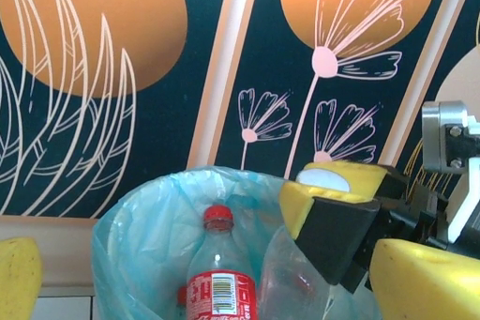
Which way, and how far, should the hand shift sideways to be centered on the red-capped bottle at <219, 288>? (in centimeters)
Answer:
right 1.4 cm
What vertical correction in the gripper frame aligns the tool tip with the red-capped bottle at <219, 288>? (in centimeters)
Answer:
down 19.0 cm
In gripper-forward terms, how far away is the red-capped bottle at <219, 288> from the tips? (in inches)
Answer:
5.7 in
